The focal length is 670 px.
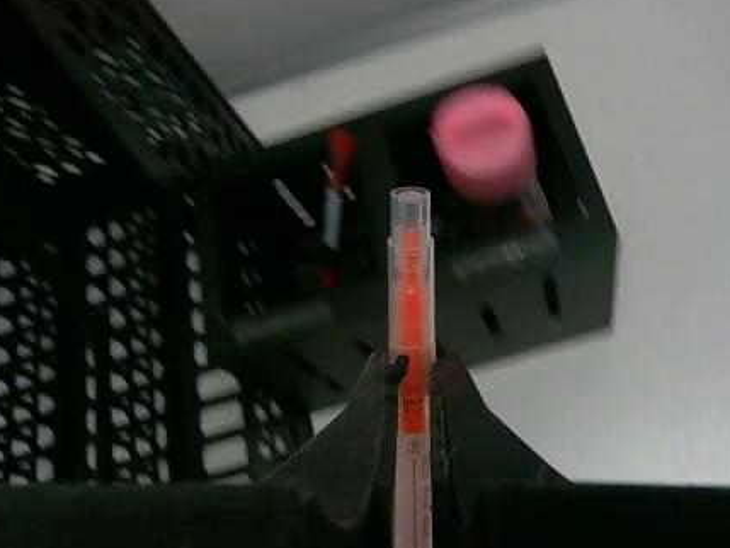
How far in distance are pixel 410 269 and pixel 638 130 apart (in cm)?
33.9

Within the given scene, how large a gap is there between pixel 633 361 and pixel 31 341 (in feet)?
1.340

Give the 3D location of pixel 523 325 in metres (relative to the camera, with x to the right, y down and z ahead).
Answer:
(0.082, 0.027, 0.341)

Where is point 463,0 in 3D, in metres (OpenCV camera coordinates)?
(0.080, -0.221, 0.531)

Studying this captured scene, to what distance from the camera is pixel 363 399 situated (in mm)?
114

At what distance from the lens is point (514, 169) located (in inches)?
11.06

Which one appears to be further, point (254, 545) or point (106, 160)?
point (106, 160)

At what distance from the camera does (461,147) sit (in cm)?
28.0

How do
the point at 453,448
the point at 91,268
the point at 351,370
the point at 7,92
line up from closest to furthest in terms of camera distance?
the point at 453,448 < the point at 351,370 < the point at 7,92 < the point at 91,268

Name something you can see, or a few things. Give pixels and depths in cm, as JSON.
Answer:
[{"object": "thin orange pen", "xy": [409, 298], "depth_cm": 13.9}]

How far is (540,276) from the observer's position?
0.287 m

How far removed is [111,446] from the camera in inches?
17.35

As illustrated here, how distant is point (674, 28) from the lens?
1.447 feet

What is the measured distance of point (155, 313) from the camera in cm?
47.3

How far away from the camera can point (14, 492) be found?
1.41 inches

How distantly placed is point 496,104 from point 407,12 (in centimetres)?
30.2

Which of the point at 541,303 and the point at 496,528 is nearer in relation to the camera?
the point at 496,528
